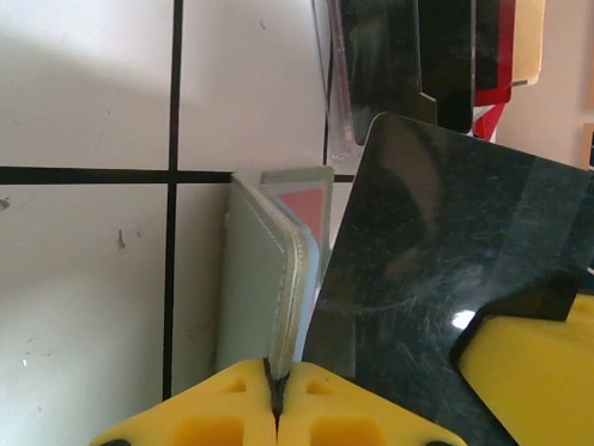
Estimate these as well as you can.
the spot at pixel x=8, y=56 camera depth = 0.097 m
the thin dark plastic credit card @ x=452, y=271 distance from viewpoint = 0.102 m
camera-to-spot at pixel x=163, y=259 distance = 0.143 m
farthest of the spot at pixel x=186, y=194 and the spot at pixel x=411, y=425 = the spot at pixel x=186, y=194
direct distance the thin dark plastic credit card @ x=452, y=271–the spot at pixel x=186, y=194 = 0.085 m
